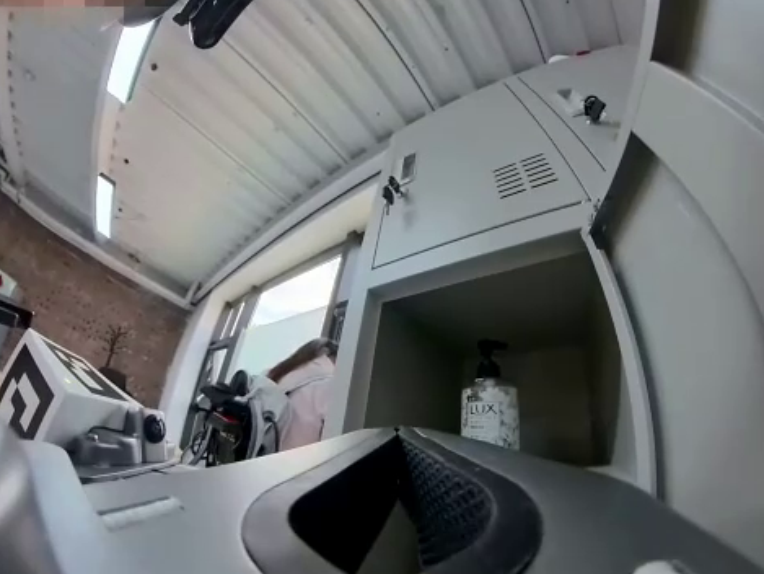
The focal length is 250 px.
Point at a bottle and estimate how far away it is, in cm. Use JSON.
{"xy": [487, 411], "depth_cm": 25.2}
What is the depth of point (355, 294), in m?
0.310
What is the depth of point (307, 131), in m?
1.408
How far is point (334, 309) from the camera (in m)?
1.468
